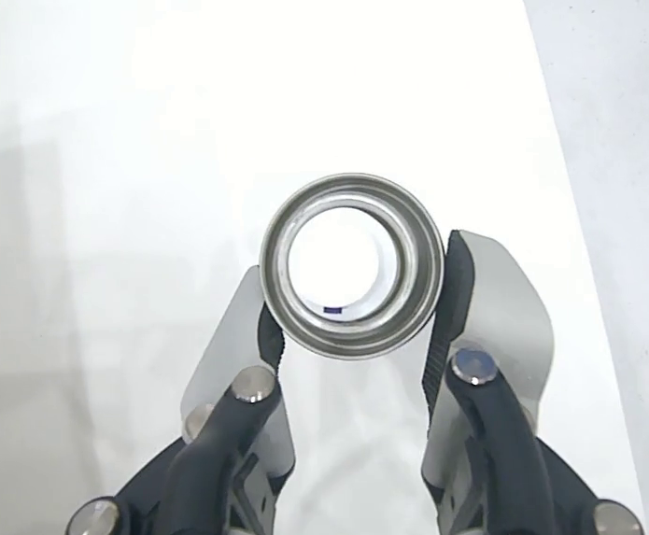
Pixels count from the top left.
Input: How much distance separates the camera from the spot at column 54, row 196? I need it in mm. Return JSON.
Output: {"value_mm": 232}
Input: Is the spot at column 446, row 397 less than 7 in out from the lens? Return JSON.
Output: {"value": true}
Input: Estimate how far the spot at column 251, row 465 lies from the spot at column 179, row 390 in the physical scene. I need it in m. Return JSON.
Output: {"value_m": 0.149}
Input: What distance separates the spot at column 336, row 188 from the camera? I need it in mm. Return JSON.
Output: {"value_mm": 101}
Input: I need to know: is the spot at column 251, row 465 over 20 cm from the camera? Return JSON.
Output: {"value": false}
